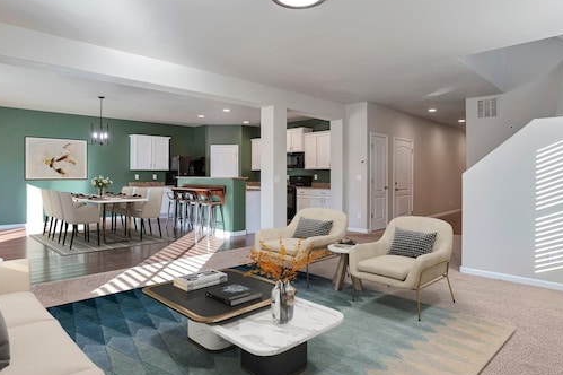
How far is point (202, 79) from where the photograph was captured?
4970mm

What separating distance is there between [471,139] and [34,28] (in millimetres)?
7064

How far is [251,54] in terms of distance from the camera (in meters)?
4.27

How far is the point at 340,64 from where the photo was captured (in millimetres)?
4698

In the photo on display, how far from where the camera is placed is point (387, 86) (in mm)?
5891

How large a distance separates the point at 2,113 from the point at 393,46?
8495 mm

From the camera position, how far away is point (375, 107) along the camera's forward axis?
7.46 m

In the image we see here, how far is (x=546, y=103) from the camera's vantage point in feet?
20.0

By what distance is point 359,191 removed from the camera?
7422 mm

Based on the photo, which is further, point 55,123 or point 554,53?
point 55,123

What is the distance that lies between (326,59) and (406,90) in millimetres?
2408

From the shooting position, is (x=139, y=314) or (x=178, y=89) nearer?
(x=139, y=314)

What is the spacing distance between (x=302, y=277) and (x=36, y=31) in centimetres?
388

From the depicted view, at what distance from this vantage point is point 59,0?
2.95 meters

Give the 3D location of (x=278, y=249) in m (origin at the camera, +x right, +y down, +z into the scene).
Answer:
(-0.03, 0.69, 4.06)

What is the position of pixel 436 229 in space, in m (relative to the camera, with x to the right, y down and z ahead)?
(1.56, 0.42, 3.57)

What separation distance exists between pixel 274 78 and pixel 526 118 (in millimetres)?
4665

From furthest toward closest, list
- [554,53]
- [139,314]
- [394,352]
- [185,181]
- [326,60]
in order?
[185,181]
[554,53]
[326,60]
[139,314]
[394,352]

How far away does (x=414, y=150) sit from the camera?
8957 mm

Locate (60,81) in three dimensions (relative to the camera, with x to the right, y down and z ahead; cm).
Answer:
(-358, -172, 587)

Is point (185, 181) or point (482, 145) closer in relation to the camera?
point (482, 145)

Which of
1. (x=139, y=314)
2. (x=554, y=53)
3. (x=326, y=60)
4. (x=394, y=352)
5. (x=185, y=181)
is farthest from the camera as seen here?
(x=185, y=181)

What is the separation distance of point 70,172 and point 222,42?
7.00 m
